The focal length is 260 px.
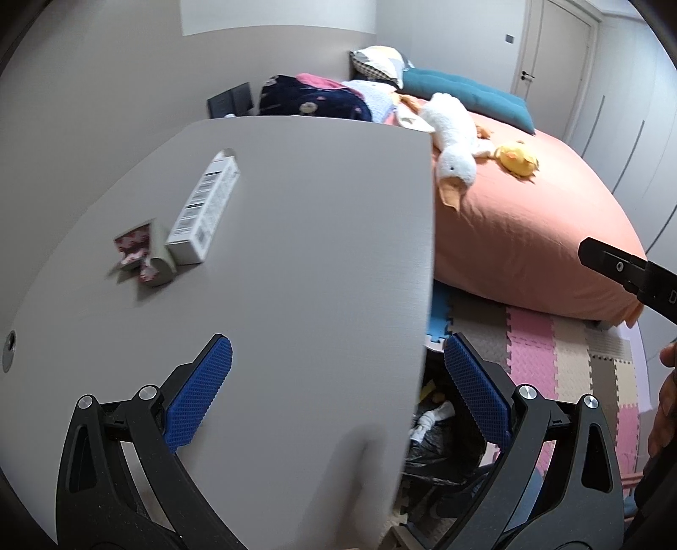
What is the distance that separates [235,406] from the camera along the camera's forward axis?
0.131 meters

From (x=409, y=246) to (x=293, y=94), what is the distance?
57.8 cm

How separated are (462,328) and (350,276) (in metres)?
0.931

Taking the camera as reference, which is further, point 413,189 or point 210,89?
point 210,89

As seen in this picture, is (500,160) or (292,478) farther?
(500,160)

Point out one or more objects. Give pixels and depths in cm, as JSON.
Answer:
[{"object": "small crumpled pink wrapper", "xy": [138, 253], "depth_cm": 18.7}, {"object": "white barcoded box", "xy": [205, 211], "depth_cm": 20.3}]

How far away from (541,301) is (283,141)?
117.2cm

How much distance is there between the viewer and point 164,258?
0.170 m

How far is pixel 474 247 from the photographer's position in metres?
0.827

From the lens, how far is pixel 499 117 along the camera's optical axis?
4.559ft

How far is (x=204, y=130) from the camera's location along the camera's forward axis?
0.408 m

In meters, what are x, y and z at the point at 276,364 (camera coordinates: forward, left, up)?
(0.150, 0.039, -0.058)

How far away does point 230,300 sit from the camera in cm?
17.8

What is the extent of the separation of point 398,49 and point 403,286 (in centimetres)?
291.6

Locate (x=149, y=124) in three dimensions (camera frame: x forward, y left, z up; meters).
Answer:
(0.334, 0.359, 0.275)

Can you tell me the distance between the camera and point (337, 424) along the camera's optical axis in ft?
0.422

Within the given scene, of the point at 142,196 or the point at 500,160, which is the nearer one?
the point at 142,196

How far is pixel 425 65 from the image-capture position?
1985 millimetres
